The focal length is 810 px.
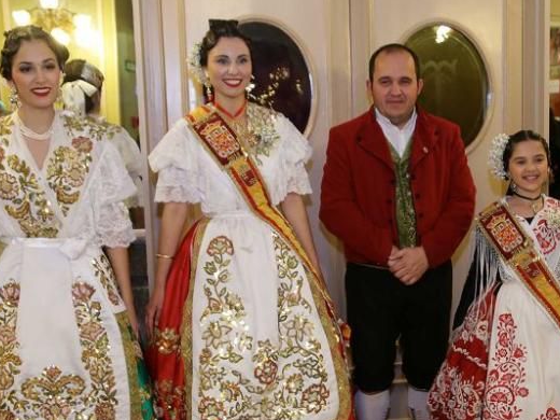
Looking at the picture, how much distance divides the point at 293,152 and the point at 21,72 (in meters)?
0.79

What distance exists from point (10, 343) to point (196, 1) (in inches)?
57.9

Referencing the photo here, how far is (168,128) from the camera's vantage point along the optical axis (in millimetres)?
3111

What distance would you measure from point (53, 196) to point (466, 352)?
1.27 metres

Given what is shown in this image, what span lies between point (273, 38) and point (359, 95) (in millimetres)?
387

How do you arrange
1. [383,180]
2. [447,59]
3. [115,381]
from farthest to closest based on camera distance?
[447,59], [383,180], [115,381]

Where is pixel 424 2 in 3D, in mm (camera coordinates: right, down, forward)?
(565, -805, 3178)

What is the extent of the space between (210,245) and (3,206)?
553 millimetres

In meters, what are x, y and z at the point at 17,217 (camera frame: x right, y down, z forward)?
(-0.70, 0.02, 2.27)

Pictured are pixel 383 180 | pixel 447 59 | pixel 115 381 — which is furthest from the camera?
pixel 447 59

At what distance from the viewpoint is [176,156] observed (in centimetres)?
242

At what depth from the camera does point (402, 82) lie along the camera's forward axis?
2.66 metres

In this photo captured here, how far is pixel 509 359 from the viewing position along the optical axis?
7.45 ft

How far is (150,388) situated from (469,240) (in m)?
1.52

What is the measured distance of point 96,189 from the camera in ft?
7.62

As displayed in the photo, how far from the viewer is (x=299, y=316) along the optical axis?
233 cm

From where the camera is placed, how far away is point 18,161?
2.28 metres

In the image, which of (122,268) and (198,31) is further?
(198,31)

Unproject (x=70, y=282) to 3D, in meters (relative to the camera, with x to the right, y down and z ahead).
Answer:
(-0.56, 0.20, 2.24)

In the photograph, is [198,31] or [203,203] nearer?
[203,203]

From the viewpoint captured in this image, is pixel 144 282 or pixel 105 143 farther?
pixel 144 282

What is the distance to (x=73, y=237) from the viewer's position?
229 cm

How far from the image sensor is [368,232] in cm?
262
